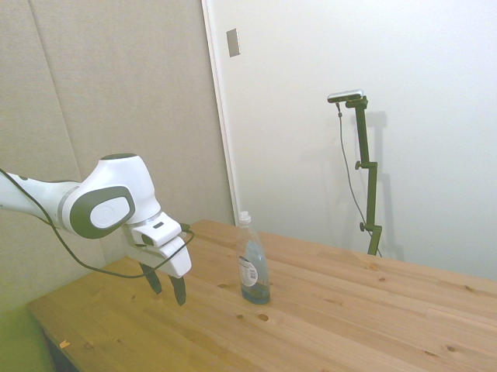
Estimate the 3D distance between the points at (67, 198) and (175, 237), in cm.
20.2
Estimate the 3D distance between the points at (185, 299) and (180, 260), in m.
0.14
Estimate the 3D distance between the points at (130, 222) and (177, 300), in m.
0.21
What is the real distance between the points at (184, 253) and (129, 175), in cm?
18.5
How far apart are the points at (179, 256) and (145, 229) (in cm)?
8.6
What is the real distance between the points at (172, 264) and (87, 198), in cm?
19.7
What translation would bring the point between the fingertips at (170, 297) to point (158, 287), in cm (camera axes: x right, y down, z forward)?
-3.3, -1.7, 2.1
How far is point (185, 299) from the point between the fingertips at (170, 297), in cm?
4.9
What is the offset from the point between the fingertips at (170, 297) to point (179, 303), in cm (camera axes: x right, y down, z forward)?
3.1, -0.1, -4.0
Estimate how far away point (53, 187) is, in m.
0.57
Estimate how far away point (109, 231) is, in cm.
53.3
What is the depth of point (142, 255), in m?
0.67
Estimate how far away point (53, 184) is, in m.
0.58
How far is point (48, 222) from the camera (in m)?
0.57
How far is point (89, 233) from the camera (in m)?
0.51
